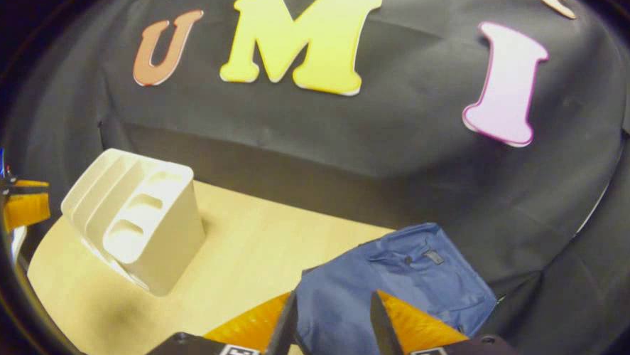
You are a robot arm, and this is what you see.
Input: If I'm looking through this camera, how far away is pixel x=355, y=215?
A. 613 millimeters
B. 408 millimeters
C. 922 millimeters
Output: A. 613 millimeters
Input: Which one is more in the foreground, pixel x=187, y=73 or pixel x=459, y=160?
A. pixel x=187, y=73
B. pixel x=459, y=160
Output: B. pixel x=459, y=160
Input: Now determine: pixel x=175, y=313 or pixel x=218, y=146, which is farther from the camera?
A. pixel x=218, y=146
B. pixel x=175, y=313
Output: A. pixel x=218, y=146
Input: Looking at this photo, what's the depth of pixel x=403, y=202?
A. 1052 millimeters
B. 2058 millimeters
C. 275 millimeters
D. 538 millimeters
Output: D. 538 millimeters
